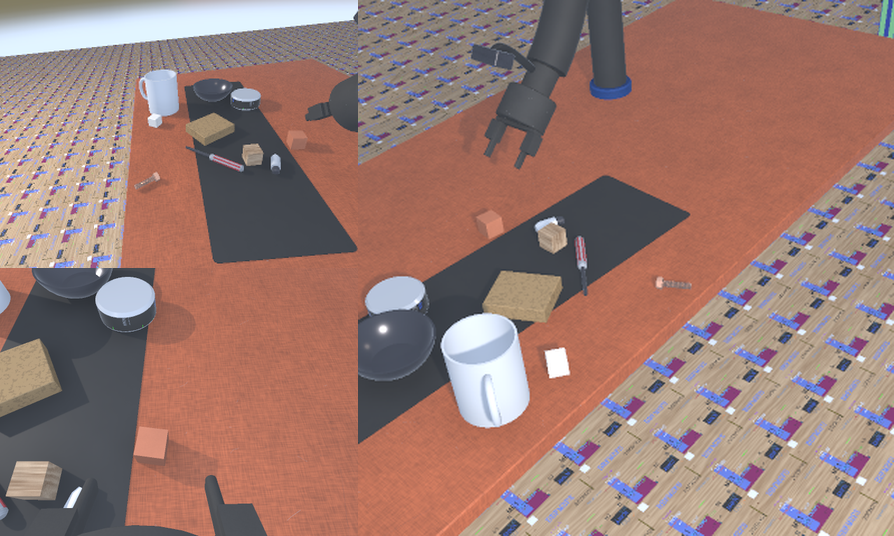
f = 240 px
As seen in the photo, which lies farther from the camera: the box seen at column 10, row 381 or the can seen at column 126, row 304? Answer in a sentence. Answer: Given the box seen at column 10, row 381 and the can seen at column 126, row 304, the farther one from the lens is the can.
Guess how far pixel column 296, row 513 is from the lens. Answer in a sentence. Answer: Pixel column 296, row 513 appears at a camera distance of 23.5 cm.
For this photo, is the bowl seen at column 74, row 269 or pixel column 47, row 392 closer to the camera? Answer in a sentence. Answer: Weighing the bowl seen at column 74, row 269 against pixel column 47, row 392 for camera distance, the nearer is pixel column 47, row 392.
